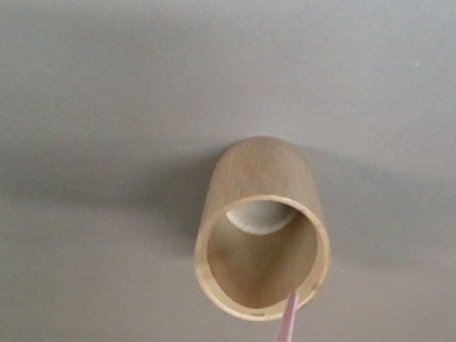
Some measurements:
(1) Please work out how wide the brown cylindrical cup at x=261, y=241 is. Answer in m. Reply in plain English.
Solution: Measured across, the brown cylindrical cup at x=261, y=241 comes to 0.073 metres.
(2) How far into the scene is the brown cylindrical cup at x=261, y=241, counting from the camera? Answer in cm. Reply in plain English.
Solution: From the lens, the brown cylindrical cup at x=261, y=241 is about 43.7 centimetres away.
